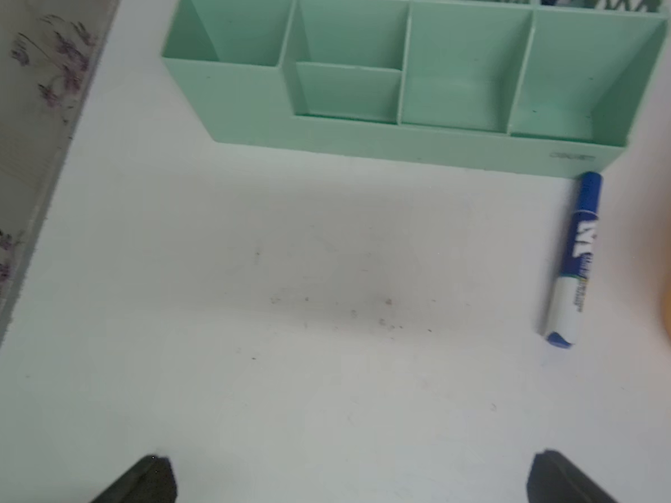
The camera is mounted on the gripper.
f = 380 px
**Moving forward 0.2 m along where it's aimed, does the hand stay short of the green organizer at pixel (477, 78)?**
yes

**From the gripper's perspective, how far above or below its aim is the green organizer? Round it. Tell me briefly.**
Around 0.07 m up, I think.

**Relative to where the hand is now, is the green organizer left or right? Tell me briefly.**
Right, as far as I can tell.

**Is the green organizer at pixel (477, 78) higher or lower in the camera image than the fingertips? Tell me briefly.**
In the camera image, the green organizer at pixel (477, 78) appears higher than the fingertips.

